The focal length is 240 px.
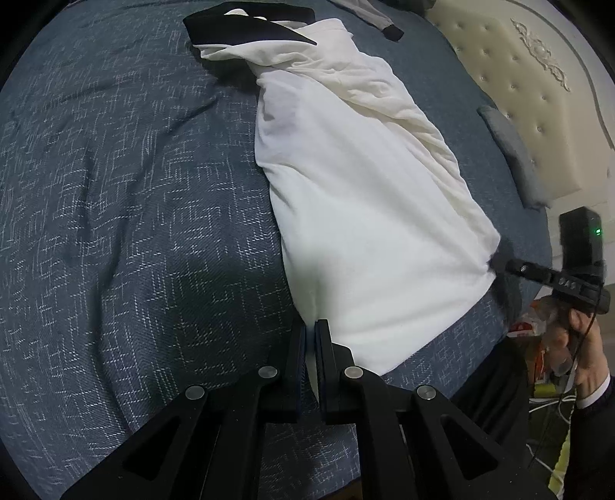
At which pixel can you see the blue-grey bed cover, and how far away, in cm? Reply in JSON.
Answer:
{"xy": [115, 192], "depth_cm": 11.1}

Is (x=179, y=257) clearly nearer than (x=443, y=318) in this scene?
Yes

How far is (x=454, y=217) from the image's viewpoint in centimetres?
19.6

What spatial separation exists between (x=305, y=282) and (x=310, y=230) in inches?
1.20

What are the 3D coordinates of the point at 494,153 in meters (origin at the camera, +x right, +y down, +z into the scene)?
(0.416, -0.241, 0.367)

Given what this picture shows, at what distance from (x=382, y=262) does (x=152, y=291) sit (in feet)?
0.481

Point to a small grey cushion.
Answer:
(511, 153)

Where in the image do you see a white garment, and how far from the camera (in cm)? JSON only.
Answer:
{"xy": [365, 192], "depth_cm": 15.9}

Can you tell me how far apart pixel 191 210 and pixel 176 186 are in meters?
0.022

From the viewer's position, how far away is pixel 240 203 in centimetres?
14.4

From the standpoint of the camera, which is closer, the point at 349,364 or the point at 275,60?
the point at 349,364

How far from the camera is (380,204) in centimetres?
16.2

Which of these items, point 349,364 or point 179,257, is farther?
point 179,257

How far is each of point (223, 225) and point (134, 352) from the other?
0.095 metres

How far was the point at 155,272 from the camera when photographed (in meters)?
0.119

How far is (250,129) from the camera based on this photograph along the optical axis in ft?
0.528

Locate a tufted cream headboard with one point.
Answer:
(518, 77)

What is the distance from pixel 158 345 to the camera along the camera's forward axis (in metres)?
0.109

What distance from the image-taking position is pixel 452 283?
19.0cm

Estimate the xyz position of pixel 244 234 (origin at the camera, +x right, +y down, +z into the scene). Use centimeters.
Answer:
(-3.9, -1.6, 14.1)

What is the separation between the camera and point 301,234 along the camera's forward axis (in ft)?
0.454
